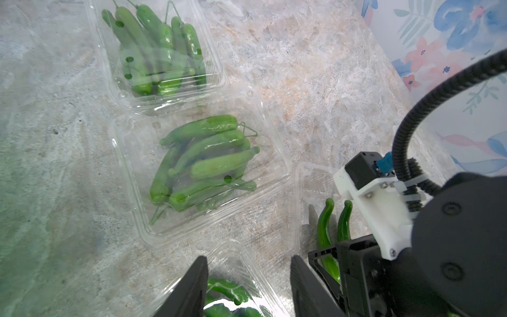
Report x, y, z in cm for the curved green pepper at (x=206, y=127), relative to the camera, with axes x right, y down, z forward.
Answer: (-5.2, -3.9, 21.5)
